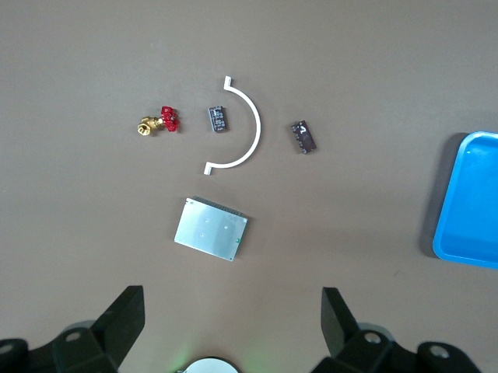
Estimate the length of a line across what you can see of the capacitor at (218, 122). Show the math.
Real span: about 4.9 cm
Opposite edges: (215, 106), (220, 131)
Apparent span = sqrt((220 - 215)^2 + (131 - 106)^2) = 25 px
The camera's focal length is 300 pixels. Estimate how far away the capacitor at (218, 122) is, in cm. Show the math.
Distance = focal length * real span / apparent span = 300 * 4.9 / 25 = 58.8 cm
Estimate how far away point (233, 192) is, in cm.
64.0
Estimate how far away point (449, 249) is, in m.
0.629
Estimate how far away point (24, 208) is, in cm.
66.9
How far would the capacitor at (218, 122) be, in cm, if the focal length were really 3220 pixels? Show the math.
Distance = focal length * real span / apparent span = 3220 * 4.9 / 25 = 631.1 cm
